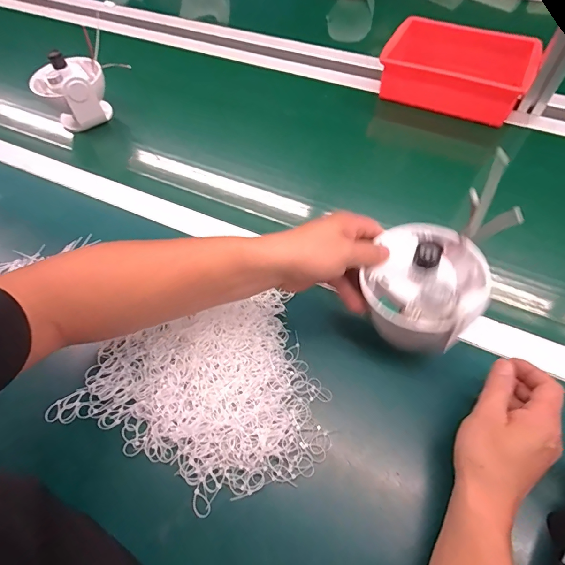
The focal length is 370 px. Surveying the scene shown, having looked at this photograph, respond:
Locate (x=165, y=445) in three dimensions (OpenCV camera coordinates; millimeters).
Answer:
(-119, 167, 373)

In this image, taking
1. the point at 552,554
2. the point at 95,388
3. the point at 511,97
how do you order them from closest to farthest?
the point at 552,554
the point at 95,388
the point at 511,97

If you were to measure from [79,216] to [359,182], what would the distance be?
52.0 cm

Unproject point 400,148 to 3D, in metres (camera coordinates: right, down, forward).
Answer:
(0.229, -0.261, 0.712)

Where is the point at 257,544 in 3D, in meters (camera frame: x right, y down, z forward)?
(-0.023, 0.240, 0.334)

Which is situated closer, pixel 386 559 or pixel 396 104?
pixel 386 559

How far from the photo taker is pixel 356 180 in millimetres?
750

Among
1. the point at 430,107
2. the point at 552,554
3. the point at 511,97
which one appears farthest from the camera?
the point at 430,107

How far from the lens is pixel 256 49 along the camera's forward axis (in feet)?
2.624

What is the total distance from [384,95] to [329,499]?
0.657 meters

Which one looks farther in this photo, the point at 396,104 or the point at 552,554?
the point at 396,104

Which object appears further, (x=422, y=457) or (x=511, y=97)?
(x=511, y=97)

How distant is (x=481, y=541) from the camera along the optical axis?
0.269m

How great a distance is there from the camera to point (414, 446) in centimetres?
36.5

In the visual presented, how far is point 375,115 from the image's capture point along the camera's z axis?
27.53 inches

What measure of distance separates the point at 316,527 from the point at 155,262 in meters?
0.286

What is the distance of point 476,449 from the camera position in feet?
1.005

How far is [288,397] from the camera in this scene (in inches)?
15.21

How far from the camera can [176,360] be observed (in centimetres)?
39.9

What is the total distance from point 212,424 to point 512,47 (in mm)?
775

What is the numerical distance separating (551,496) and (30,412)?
0.539 meters

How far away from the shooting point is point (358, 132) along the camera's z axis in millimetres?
714

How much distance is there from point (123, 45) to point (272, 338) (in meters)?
0.811
